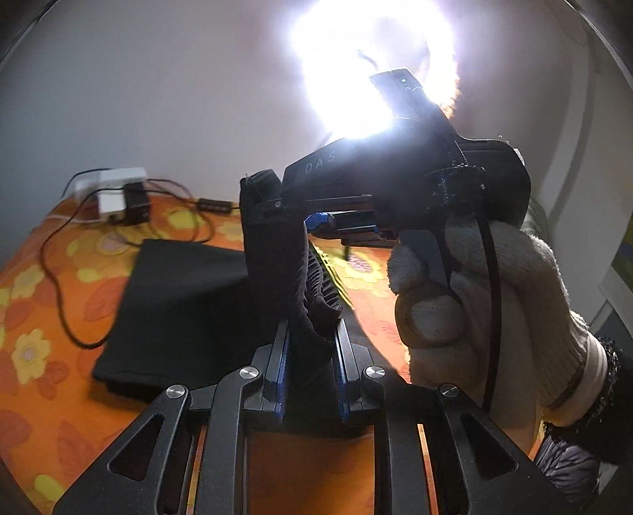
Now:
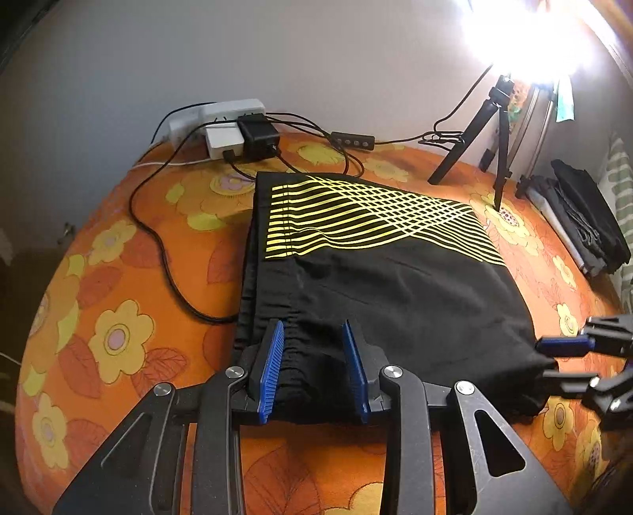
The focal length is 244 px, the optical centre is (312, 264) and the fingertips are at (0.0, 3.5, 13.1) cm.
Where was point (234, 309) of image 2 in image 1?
[98, 339]
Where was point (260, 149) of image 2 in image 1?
[136, 215]
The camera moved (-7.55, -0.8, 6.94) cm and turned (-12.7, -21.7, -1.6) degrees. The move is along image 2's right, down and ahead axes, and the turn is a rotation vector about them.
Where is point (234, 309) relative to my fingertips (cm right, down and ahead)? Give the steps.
In image 1: (98, 339)
Lens distortion: too large to triangulate
Estimated depth ≈ 15.7 cm
Right of the camera ≈ -5.3 cm
Down from the camera ≈ 3.1 cm
Offset = (right, down, depth) − fingertips = (-5.3, 3.1, 15.7) − (0.0, 3.5, 13.1) = (-5.3, -0.4, 2.6) cm
Between the fingers? no
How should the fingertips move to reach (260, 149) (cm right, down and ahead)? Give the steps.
In image 1: (136, 215)
Lens distortion: too large to triangulate
Estimated depth ≈ 28.1 cm
Right of the camera ≈ -6.6 cm
Down from the camera ≈ -14.5 cm
Offset = (right, down, depth) − fingertips = (-6.6, -14.5, 28.1) − (0.0, 3.5, 13.1) = (-6.6, -18.0, 15.0) cm
Between the fingers? no
